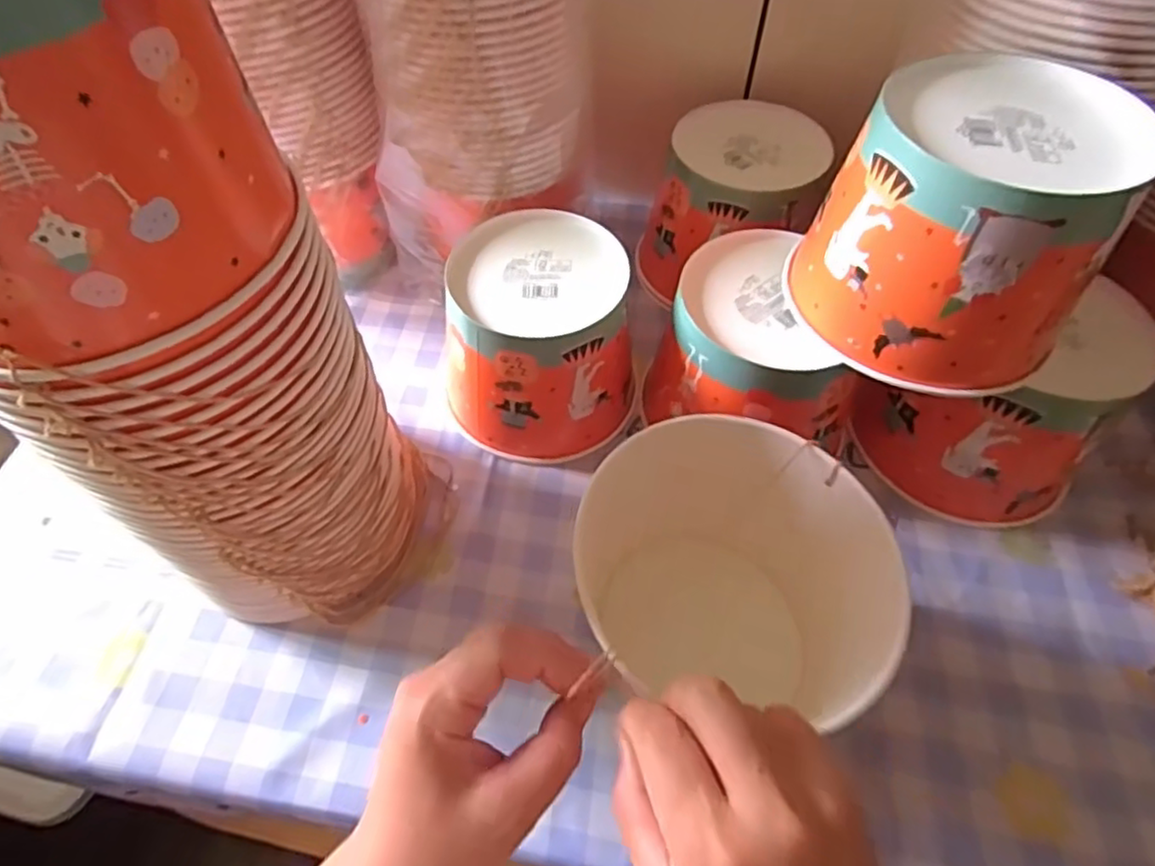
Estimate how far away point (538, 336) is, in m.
0.458
